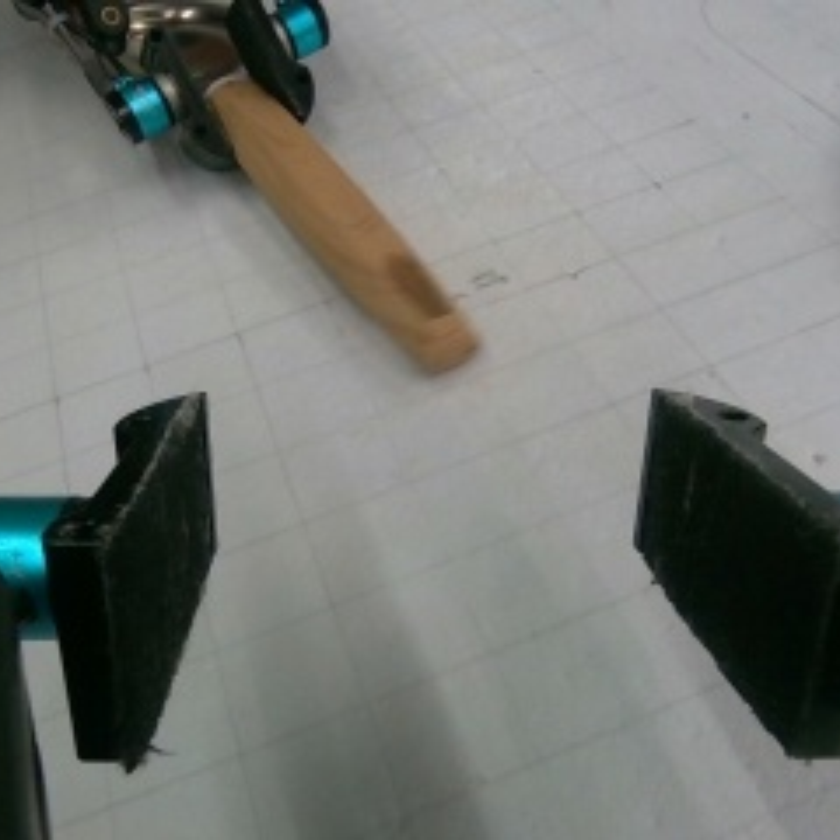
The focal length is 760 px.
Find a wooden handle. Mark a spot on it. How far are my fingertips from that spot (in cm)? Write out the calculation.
Where the fingertips would meet: pixel (410, 462), depth: about 11.2 cm
Wooden handle: pixel (327, 211), depth: about 19.0 cm
Forward = object depth - fingertip depth = 19.0 - 11.2 = 7.8 cm
Right of the fingertips: about -1.5 cm
Down from the fingertips: about -5.8 cm
Straight-line distance = sqrt(forward^2 + right^2 + down^2) = sqrt(7.8^2 + (-1.5)^2 + (-5.8)^2) = 9.8 cm
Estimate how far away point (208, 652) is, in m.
0.146
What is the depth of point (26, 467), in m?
0.179
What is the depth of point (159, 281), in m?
0.211
